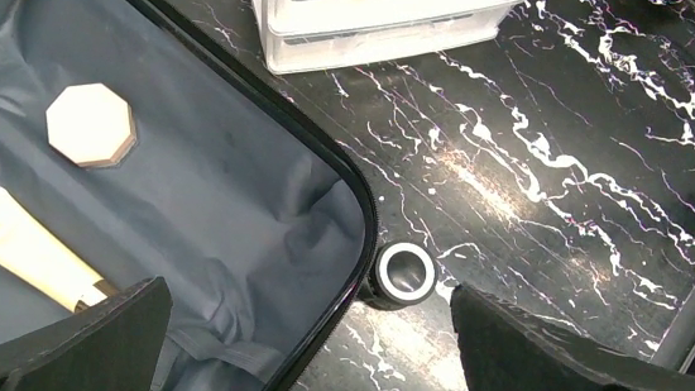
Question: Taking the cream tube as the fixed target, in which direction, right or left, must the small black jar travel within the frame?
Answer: Left.

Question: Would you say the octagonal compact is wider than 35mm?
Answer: Yes.

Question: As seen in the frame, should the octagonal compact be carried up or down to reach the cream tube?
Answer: Down.

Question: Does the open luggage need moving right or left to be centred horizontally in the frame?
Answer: Right.

